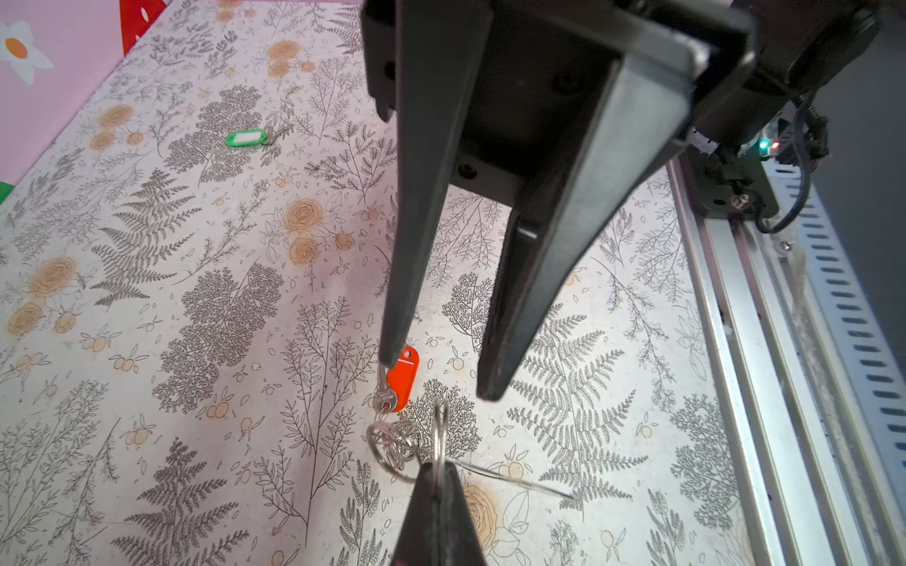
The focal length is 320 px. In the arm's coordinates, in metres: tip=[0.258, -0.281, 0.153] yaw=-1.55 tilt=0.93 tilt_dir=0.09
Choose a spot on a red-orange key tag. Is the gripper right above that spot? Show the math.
Red-orange key tag: pixel (407, 366)
Going straight down, the gripper lands at: (455, 472)
Gap right in the picture ≈ -0.037 m
Gap up in the picture ≈ 0.071 m
Picture right, in the arm's axes = (cos(yaw), sin(yaw)) = (cos(-1.55), sin(-1.55)) = (0.021, -1.000)
Picture up, in the arm's axes = (-sin(yaw), cos(yaw)) = (1.000, 0.021)
Move = gap right · picture right + gap up · picture up = -0.037 · (0.021, -1.000) + 0.071 · (1.000, 0.021) = (0.070, 0.038) m
Target = tip + move = (0.258, -0.281) + (0.070, 0.038) = (0.328, -0.243) m
Length of the move = √(0.070² + 0.038²) = 0.080 m
Lined up (within 0.02 m)? 0.080 ≥ 0.02, so no
